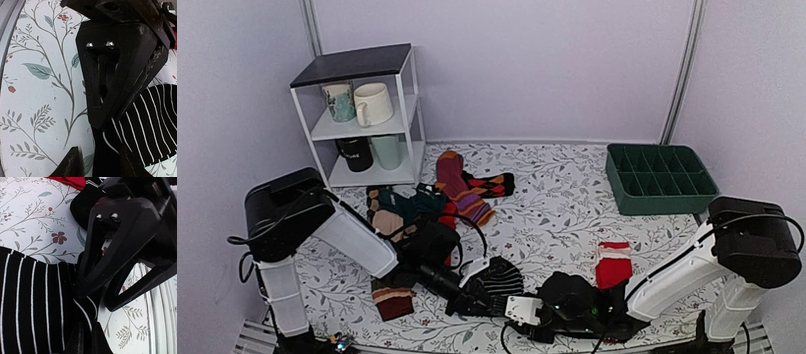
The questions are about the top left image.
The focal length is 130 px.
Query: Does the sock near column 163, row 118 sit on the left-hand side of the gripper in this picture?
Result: nope
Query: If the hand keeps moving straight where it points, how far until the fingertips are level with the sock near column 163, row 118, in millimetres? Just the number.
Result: 42
